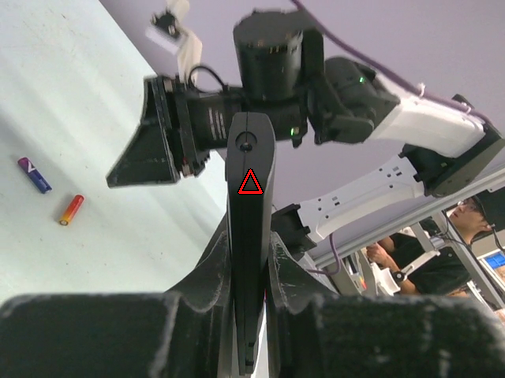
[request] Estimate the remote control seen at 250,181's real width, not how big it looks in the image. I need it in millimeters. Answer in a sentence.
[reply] The remote control seen at 250,181 is roughly 13 mm across.
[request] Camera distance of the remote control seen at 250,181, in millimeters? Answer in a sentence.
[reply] The remote control seen at 250,181 has a depth from the camera of 83 mm.
